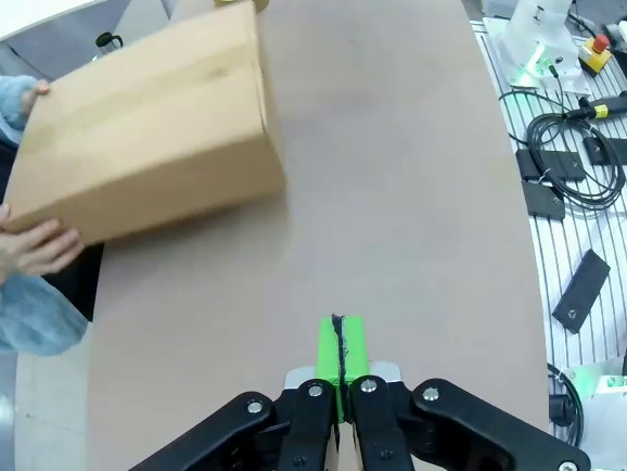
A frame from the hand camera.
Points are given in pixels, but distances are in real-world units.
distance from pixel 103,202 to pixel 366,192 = 0.322 m.
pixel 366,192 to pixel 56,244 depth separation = 0.131 m.
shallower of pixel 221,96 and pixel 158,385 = Pixel 221,96.
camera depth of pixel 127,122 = 0.375 m.
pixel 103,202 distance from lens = 0.371 m.
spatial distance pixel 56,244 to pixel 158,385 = 0.210 m.
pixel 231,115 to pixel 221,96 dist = 0.032 m.
